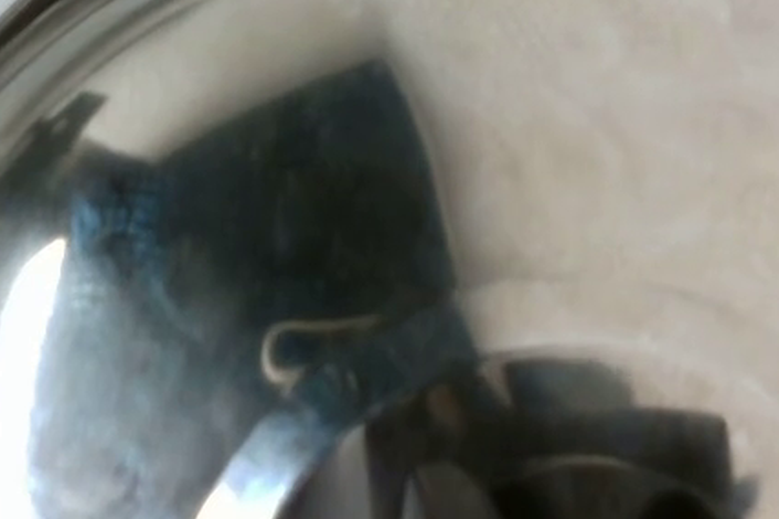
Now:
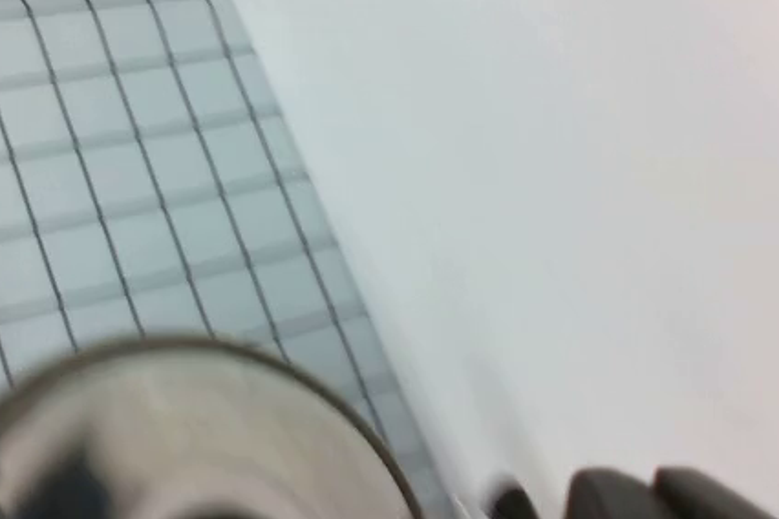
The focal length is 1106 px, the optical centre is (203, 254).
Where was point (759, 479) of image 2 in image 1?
out of view
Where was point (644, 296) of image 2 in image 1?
out of view
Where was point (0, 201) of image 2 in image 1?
out of view
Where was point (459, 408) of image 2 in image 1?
out of view
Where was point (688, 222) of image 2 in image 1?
out of view
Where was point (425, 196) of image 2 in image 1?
out of view
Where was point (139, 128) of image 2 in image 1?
out of view
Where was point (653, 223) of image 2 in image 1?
out of view
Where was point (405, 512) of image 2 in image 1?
out of view
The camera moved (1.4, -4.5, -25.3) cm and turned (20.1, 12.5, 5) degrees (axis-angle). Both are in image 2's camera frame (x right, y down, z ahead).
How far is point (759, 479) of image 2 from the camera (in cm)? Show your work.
Same point in image 1: out of view, so can't triangulate
Estimated depth ≈ 44.8 cm
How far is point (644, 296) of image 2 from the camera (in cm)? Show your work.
Same point in image 1: out of view, so can't triangulate
Estimated depth ≈ 48.6 cm
